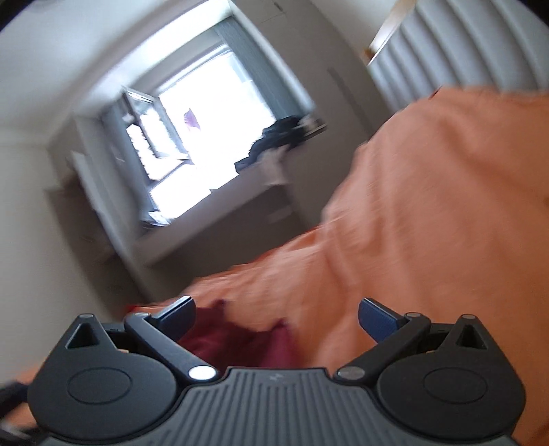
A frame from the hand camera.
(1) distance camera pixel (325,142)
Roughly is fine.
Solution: 1.7 meters
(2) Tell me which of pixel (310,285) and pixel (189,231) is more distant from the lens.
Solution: Pixel (189,231)
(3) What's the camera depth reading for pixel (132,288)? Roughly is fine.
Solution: 2.3 meters
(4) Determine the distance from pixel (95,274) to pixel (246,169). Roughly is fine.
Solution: 1.7 meters
